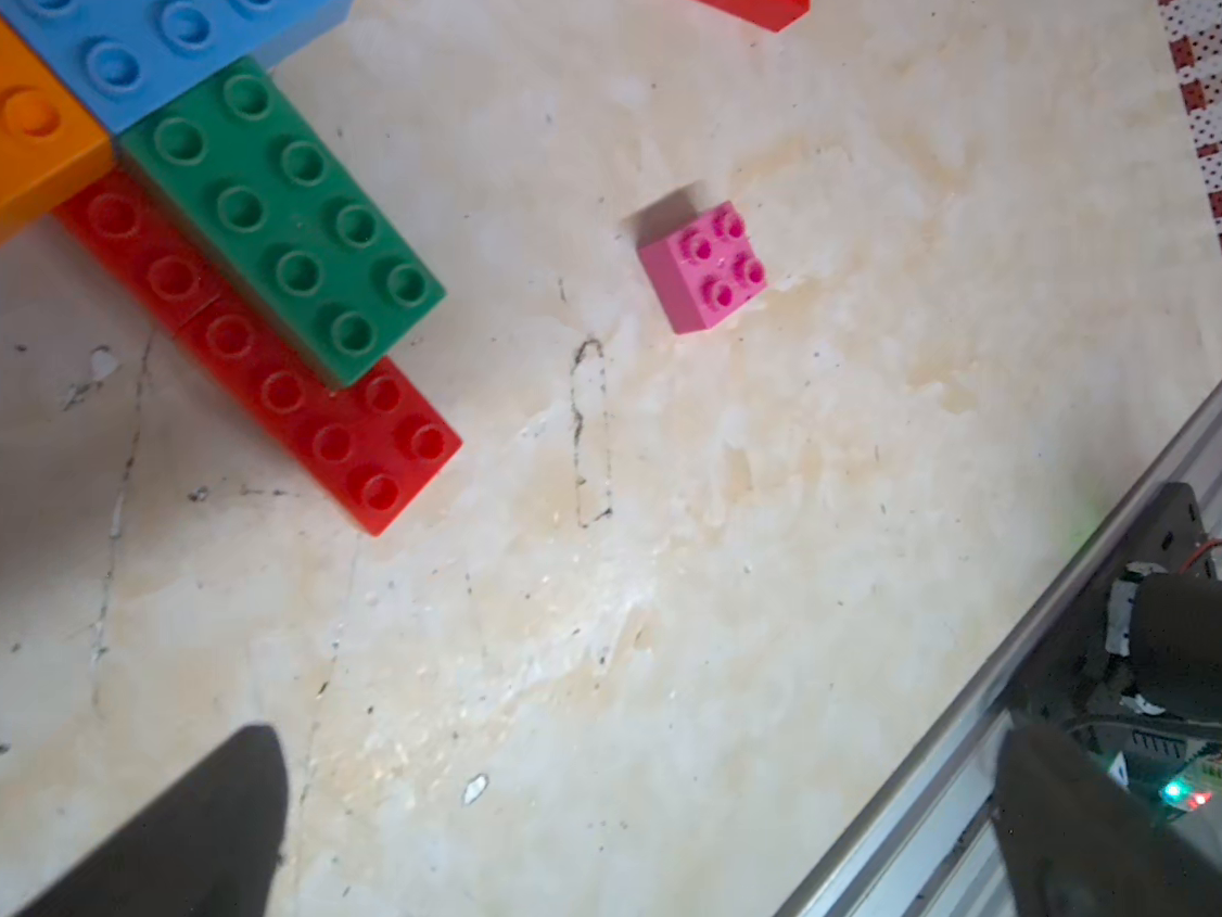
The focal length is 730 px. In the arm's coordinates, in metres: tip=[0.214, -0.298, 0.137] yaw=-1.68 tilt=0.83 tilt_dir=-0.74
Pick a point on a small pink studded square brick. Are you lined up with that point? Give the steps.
Small pink studded square brick: pixel (704, 270)
Going straight down, the gripper lands at: (389, 619)
Offset right in the image ≈ 0.090 m
Offset up in the image ≈ 0.098 m
Image right, in the arm's axes = (cos(yaw), sin(yaw)) = (cos(-1.68), sin(-1.68)) = (-0.109, -0.994)
Image up, in the arm's axes = (-sin(yaw), cos(yaw)) = (0.994, -0.109)
Move = offset right × image right + offset up × image up = 0.090 × (-0.109, -0.994) + 0.098 × (0.994, -0.109) = (0.088, -0.100) m
Goal = tip + move = (0.214, -0.298) + (0.088, -0.100) = (0.302, -0.398) m
Length of the move = √(0.088² + (-0.100)²) = 0.133 m
Lined up (within 0.02 m)? 0.133 ≥ 0.02, so no
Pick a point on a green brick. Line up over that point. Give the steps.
Green brick: pixel (227, 153)
Going straight down, the gripper lands at: (389, 619)
Offset right in the image ≈ -0.050 m
Offset up in the image ≈ 0.097 m
Image right, in the arm's axes = (cos(yaw), sin(yaw)) = (cos(-1.68), sin(-1.68)) = (-0.109, -0.994)
Image up, in the arm's axes = (-sin(yaw), cos(yaw)) = (0.994, -0.109)
Move = offset right × image right + offset up × image up = -0.050 × (-0.109, -0.994) + 0.097 × (0.994, -0.109) = (0.102, 0.039) m
Goal = tip + move = (0.214, -0.298) + (0.102, 0.039) = (0.316, -0.259) m
Length of the move = √(0.102² + 0.039²) = 0.109 m
Lined up before moving (within 0.02 m)? 0.109 ≥ 0.02, so no
